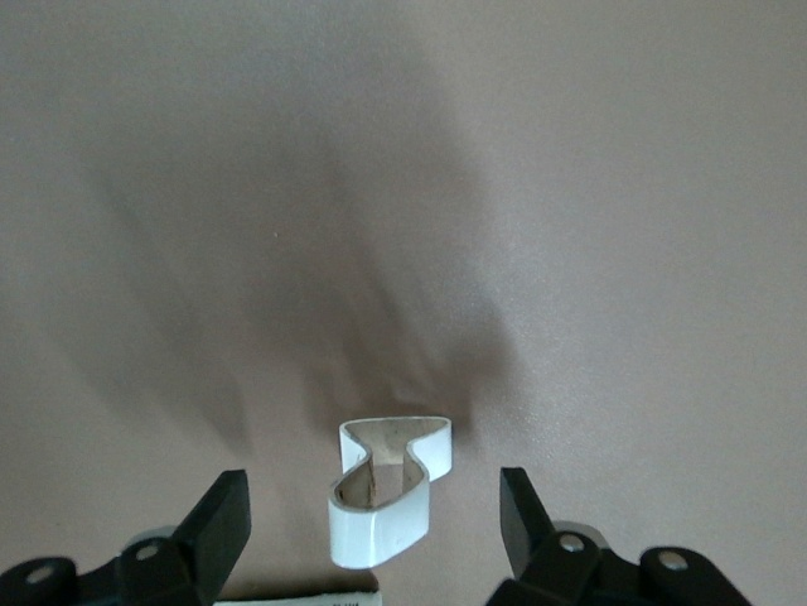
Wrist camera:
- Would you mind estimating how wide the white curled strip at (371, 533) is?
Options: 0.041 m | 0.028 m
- 0.028 m
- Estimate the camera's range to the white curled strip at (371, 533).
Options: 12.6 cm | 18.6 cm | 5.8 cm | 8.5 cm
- 12.6 cm
